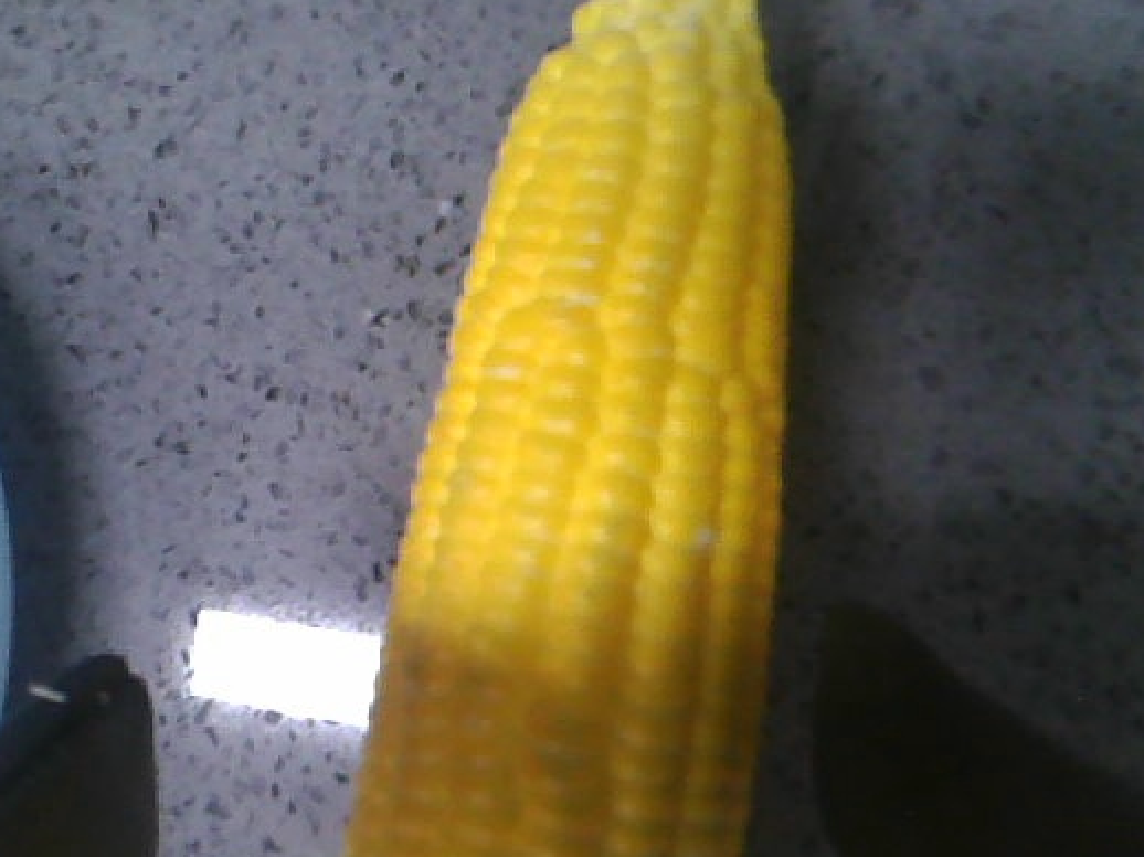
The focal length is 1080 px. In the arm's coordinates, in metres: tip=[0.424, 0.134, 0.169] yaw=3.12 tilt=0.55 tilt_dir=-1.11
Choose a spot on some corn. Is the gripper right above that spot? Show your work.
Corn: at (553, 802)
Where the gripper would land: (507, 722)
Offset right in the picture ≈ 0.004 m
Offset up in the picture ≈ -0.008 m
Picture right, in the arm's axes = (cos(yaw), sin(yaw)) = (cos(3.12), sin(3.12)) = (-1.000, 0.022)
Picture up, in the arm's axes = (-sin(yaw), cos(yaw)) = (-0.022, -1.000)
Move = offset right × picture right + offset up × picture up = 0.004 × (-1.000, 0.022) + (-0.008) × (-0.022, -1.000) = (-0.004, 0.008) m
Target = tip + move = (0.424, 0.134) + (-0.004, 0.008) = (0.420, 0.142) m
Length of the move = √((-0.004)² + 0.008²) = 0.009 m
Lined up (within 0.02 m)? 0.009 < 0.02, so yes
